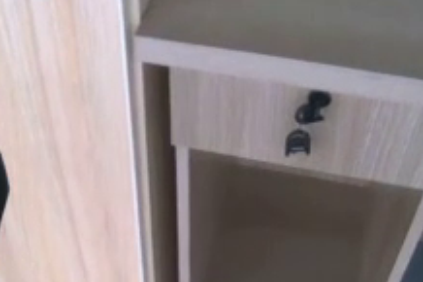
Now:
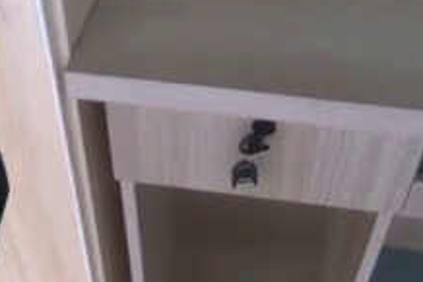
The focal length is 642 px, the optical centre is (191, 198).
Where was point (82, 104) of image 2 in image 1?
[147, 67]
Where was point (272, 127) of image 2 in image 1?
[328, 99]
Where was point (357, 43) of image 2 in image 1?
[418, 25]
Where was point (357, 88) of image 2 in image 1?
[417, 67]
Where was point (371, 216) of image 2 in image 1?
[417, 194]
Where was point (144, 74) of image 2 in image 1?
[211, 43]
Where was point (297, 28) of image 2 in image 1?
[360, 8]
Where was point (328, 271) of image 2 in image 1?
[369, 257]
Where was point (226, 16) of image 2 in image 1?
out of view
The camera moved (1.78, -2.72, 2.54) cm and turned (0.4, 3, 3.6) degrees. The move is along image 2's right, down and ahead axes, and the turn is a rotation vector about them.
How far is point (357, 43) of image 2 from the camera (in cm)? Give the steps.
In image 1: (418, 25)
Lens distortion: small
Corrected for the turn = (418, 25) rotated by (-0.4, -3, -3.6) degrees = (370, 20)
Disparity in y = 20 - 43 = -23 px
Pixels from centre = 20 - 198 = -178 px
Depth = (focal length * move down - pixels from centre * move ahead) / disparity = (642 * (-2.72) - (-178) * 2.54) / (-23) = (-1746.24 - (-452.12)) / (-23) = -1294.12 / (-23) = 56.3 cm
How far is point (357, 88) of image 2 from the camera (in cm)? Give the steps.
In image 1: (417, 67)
Lens distortion: small
Corrected for the turn = (417, 67) rotated by (-0.4, -3, -3.6) degrees = (371, 61)
Disparity in y = 61 - 88 = -27 px
Pixels from centre = 61 - 198 = -137 px
Depth = (focal length * move down - pixels from centre * move ahead) / disparity = (642 * (-2.72) - (-137) * 2.54) / (-27) = (-1746.24 - (-347.98)) / (-27) = -1398.26 / (-27) = 51.8 cm
